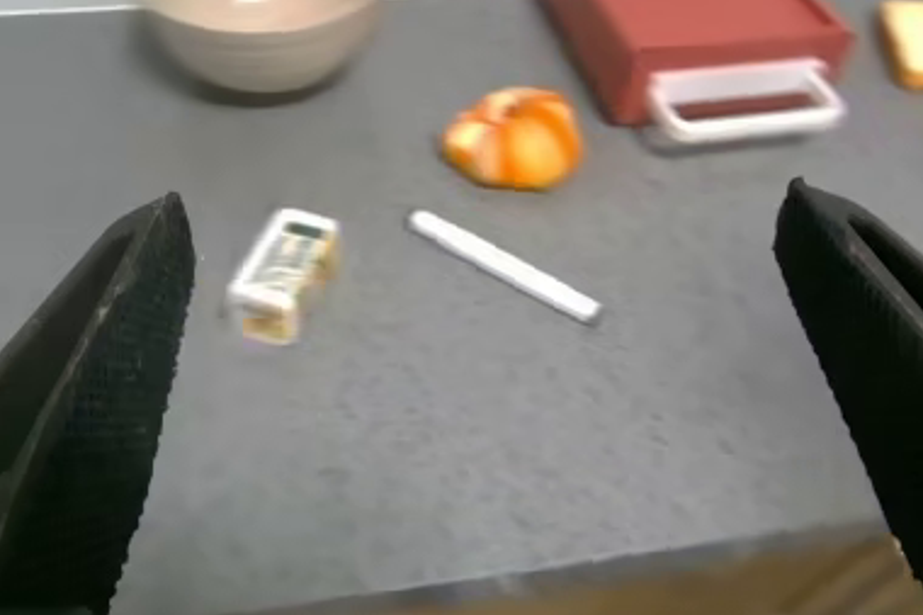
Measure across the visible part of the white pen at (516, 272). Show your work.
Physical size ≈ 14.7 cm
Opposite edges: (412, 216), (598, 316)
Apparent size = √((598 − 412)² + (316 − 216)²) = 211 px
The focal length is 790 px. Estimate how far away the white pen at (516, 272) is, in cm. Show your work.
Depth = focal length × physical size / apparent size = 790 × 14.7 / 211 = 55.0 cm
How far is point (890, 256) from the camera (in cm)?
10.0
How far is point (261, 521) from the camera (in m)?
0.42
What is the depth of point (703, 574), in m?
0.44
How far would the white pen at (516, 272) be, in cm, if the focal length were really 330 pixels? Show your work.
Depth = focal length × physical size / apparent size = 330 × 14.7 / 211 = 23.0 cm
